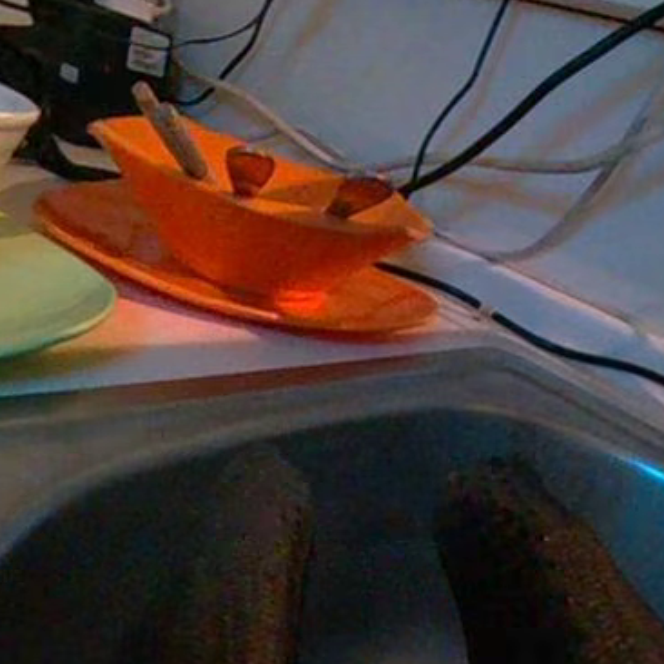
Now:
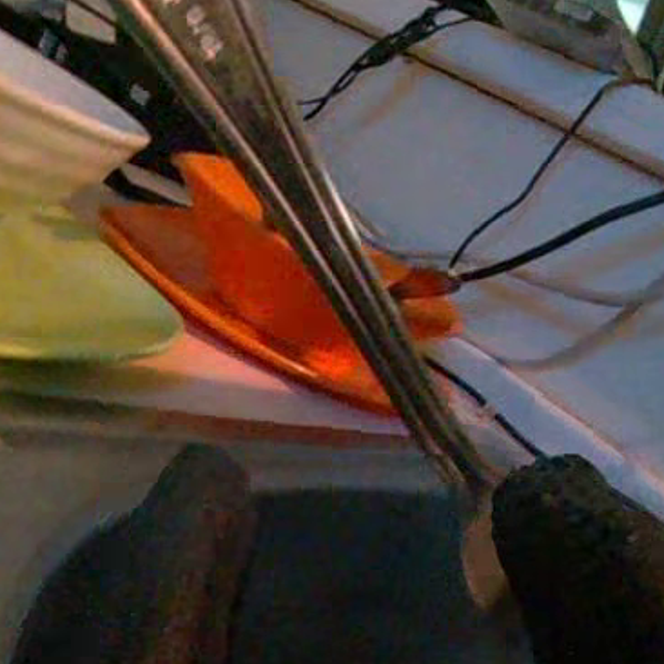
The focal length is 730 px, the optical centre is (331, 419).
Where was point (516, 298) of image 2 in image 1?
[490, 188]
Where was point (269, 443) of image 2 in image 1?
[235, 395]
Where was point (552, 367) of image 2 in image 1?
[542, 251]
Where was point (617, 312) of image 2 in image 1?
[595, 176]
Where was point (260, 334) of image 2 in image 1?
[219, 288]
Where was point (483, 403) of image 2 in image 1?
[478, 306]
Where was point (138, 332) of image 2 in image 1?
[68, 315]
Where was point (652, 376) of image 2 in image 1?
[645, 235]
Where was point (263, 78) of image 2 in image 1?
moved
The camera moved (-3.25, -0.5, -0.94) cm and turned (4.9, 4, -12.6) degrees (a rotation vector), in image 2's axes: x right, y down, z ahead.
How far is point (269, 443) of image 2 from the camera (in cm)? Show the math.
Match in image 1: (235, 395)
Lens distortion: small
Without the rotation = (235, 395) rotated by (-4.9, -4, 12.6) degrees = (184, 431)
Parallax in x = 184 - 269 = -85 px
Pixels from centre = 184 - 331 = -147 px
Depth = (focal length × move right - pixels from centre × move ahead) / parallax = (730 × (-3.25) - (-147) × (-0.94)) / (-85) = (-2372.5 - 138.18) / (-85) = -2510.68 / (-85) = 29.5 cm
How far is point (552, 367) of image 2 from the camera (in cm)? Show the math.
Match in image 1: (542, 251)
Lens distortion: small
Without the rotation = (542, 251) rotated by (-4.9, -4, 12.6) degrees = (509, 360)
Parallax in x = 509 - 552 = -43 px
Pixels from centre = 509 - 331 = 178 px
Depth = (focal length × move right - pixels from centre × move ahead) / parallax = (730 × (-3.25) - 178 × (-0.94)) / (-43) = (-2372.5 - (-167.32)) / (-43) = -2205.18 / (-43) = 51.3 cm
